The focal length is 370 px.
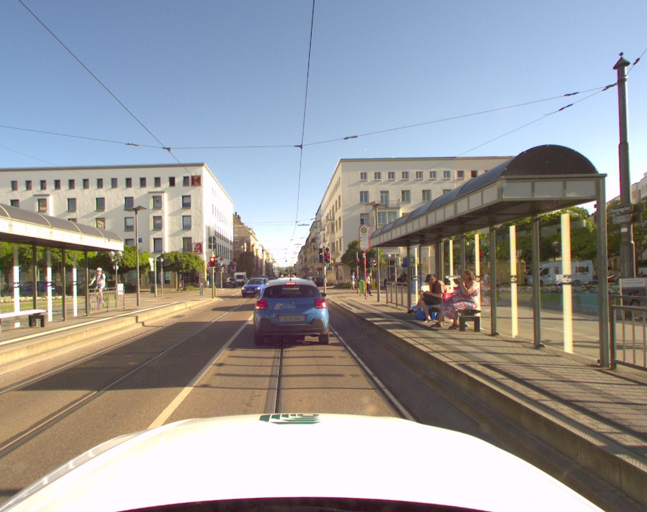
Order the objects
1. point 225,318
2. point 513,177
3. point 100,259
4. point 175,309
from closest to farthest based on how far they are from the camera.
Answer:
point 513,177, point 225,318, point 175,309, point 100,259

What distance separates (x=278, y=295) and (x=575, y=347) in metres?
5.41

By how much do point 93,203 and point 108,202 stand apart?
90.6 inches

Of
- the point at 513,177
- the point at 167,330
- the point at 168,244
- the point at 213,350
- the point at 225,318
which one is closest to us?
the point at 513,177

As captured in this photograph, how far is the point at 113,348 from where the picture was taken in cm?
771

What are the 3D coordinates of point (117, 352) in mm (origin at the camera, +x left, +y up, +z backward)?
(4421, -2038, -7286)

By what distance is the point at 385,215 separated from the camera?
5345 cm

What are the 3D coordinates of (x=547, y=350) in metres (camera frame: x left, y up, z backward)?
(-3.52, -1.50, -6.18)

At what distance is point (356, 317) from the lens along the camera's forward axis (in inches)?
452

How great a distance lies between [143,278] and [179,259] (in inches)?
514

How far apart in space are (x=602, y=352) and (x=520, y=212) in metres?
2.52

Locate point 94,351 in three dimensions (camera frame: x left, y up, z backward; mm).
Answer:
(5004, -2052, -7365)

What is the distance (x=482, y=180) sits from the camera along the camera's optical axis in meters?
5.78

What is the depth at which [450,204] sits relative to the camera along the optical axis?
6.70m

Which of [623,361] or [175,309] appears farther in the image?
[175,309]

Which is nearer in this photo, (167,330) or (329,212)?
(167,330)

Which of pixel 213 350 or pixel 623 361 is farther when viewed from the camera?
pixel 213 350

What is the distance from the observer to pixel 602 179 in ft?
17.7

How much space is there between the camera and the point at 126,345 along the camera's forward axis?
320 inches

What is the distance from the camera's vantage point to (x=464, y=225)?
7.94m

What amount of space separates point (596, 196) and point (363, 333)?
554 centimetres

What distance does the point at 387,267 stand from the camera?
53768mm

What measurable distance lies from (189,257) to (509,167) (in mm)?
41821
